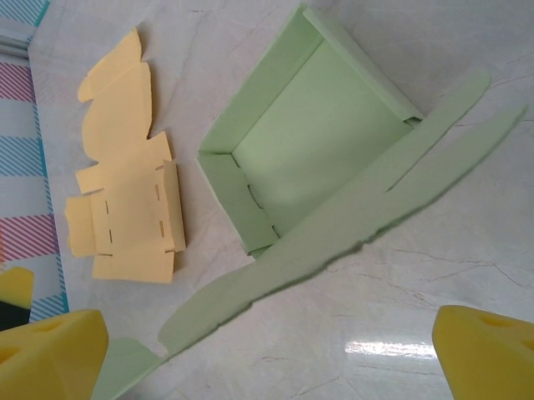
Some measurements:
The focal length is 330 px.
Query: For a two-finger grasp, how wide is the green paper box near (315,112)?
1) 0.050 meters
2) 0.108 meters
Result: 2
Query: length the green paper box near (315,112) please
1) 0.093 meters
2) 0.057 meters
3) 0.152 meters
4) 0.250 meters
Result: 3
